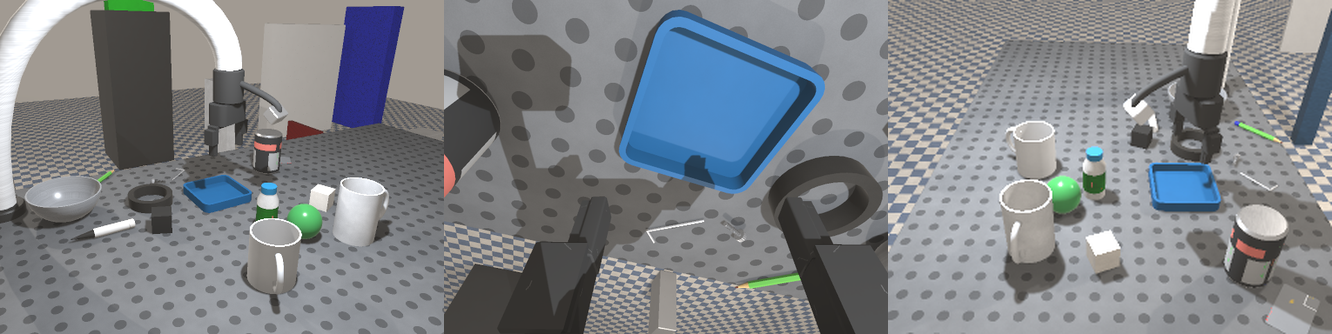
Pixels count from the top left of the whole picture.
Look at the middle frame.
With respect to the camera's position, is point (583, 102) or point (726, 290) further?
point (726, 290)

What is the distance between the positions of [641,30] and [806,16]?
111 millimetres

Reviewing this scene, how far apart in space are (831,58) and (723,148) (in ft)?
0.345

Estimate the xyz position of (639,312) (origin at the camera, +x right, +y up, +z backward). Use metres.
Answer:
(-0.209, -1.133, -2.109)

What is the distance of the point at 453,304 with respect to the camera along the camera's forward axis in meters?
1.502

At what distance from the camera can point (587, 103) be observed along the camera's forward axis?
0.740 feet

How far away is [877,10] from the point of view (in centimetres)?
17.6

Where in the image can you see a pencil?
(770,281)

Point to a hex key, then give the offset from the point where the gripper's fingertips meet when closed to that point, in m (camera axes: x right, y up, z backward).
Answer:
(671, 226), offset (-0.007, -0.052, -0.191)

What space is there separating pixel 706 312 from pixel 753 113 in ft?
7.214

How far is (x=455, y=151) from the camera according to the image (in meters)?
0.183

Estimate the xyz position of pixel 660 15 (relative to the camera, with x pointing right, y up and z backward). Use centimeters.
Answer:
(-0.4, 10.2, -18.1)

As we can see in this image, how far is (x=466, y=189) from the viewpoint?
29.6 cm

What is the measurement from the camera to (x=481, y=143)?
8.29 inches

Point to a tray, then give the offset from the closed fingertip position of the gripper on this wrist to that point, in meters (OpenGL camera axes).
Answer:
(714, 104), offset (0.026, 0.071, -0.084)

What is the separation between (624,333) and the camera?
7.924 feet

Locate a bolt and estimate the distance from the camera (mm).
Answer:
(738, 232), 322 mm

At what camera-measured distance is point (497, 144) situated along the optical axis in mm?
255

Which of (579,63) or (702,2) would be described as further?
(579,63)

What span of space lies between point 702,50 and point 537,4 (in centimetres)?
11.5

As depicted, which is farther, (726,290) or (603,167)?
(726,290)
